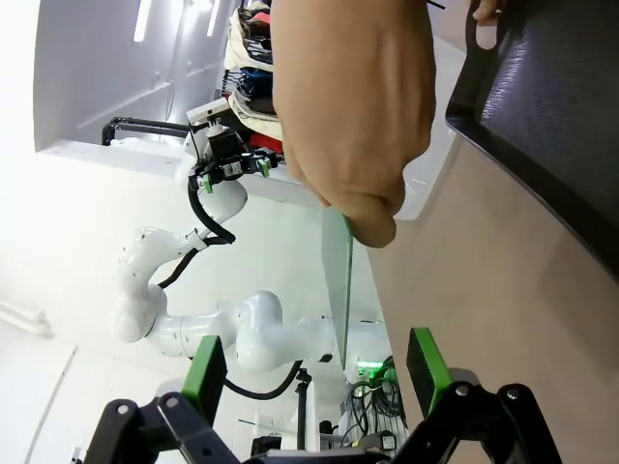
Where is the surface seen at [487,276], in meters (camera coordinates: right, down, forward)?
(0.206, 0.042, 0.368)

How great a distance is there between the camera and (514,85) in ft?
1.034

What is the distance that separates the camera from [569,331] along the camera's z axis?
231mm

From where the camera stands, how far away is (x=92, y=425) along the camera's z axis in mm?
2117

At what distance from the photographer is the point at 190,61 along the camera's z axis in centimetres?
409.2

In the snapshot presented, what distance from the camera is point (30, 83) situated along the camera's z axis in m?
1.363

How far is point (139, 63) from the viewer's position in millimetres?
2709

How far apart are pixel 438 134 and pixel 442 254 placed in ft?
0.593

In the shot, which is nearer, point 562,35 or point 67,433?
point 562,35

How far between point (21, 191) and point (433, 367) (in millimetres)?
2582

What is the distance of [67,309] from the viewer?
2329mm

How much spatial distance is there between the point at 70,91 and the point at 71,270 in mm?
1257

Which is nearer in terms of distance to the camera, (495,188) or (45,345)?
(495,188)

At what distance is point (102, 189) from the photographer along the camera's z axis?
5.769 feet

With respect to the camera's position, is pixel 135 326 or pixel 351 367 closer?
pixel 135 326

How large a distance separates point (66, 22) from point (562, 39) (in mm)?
2395

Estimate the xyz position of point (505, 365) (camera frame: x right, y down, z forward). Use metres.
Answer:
(0.199, 0.128, 0.302)
